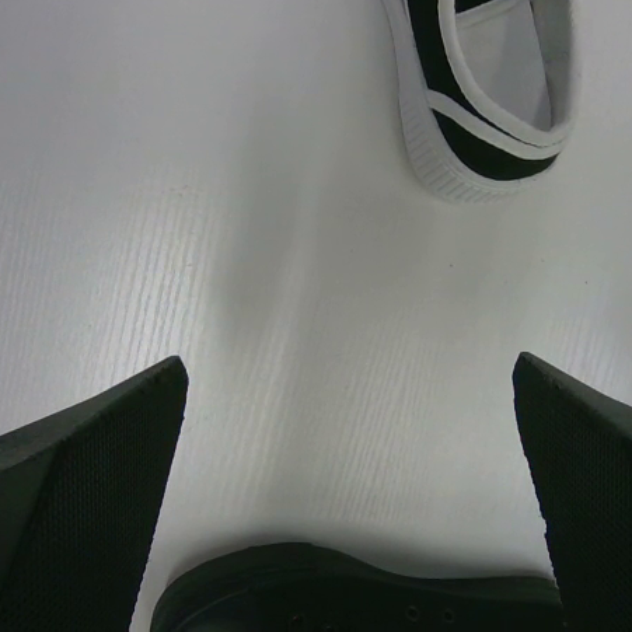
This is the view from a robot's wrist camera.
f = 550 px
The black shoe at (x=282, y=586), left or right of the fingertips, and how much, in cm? left 3.3 cm
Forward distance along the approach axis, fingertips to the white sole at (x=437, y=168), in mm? approximately 140 mm
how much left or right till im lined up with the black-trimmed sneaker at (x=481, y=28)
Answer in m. right 0.065 m
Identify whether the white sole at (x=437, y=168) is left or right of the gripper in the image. right
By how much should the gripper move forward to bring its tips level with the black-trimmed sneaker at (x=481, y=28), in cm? approximately 18.6 cm
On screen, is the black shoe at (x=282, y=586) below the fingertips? yes
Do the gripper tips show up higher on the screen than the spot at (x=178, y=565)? yes
